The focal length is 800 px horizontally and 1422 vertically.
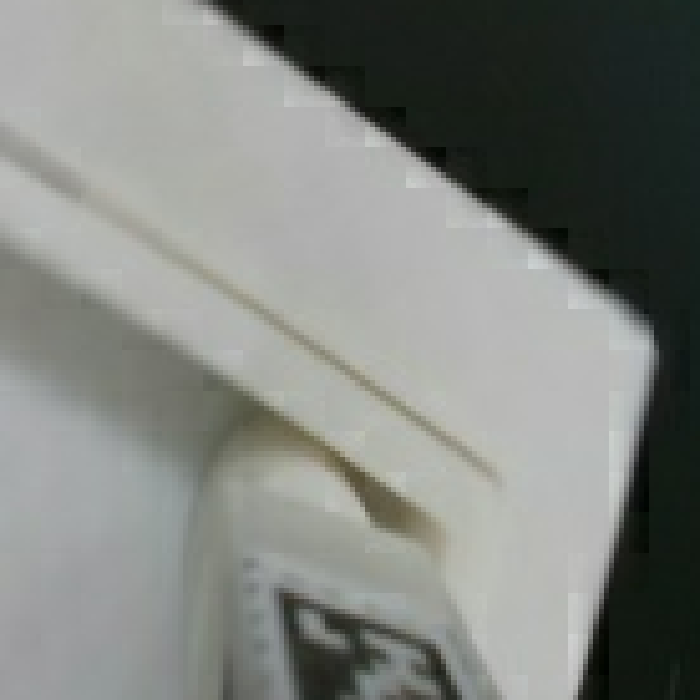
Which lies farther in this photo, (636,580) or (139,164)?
(636,580)

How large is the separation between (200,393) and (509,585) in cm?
5.8

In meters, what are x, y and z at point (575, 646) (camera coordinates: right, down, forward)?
(0.037, 0.028, 0.134)

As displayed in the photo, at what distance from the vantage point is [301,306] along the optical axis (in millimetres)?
121

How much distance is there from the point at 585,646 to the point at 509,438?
0.024 meters

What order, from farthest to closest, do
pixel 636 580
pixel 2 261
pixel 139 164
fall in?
pixel 636 580, pixel 2 261, pixel 139 164

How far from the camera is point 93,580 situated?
144mm

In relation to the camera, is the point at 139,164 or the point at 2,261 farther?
the point at 2,261

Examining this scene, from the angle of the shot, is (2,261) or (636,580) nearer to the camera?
(2,261)

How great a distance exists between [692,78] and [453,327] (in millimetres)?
68

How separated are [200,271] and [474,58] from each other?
0.063 metres

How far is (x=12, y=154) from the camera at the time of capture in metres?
0.111

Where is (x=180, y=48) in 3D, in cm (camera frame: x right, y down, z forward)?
(-2.4, -2.4, 11.4)

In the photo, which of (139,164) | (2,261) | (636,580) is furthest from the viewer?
(636,580)

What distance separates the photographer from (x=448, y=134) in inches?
6.06

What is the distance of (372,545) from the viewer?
121 mm

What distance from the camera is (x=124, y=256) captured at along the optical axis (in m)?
0.115

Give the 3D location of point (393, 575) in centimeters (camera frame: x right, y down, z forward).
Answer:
(0.6, 1.8, 11.2)

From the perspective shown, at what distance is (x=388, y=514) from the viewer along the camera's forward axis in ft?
0.424

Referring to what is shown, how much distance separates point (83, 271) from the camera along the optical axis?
0.114m

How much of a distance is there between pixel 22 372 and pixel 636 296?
0.386 ft

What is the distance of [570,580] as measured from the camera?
13.3 cm
